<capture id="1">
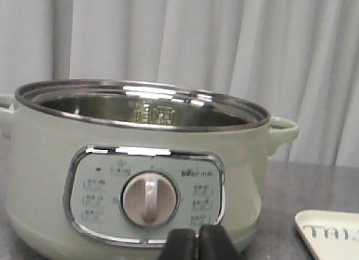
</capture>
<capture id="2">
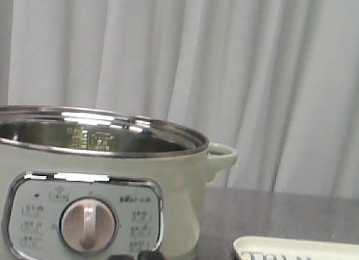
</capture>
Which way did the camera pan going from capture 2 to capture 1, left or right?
Left.

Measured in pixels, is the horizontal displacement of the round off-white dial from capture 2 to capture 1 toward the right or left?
Right.

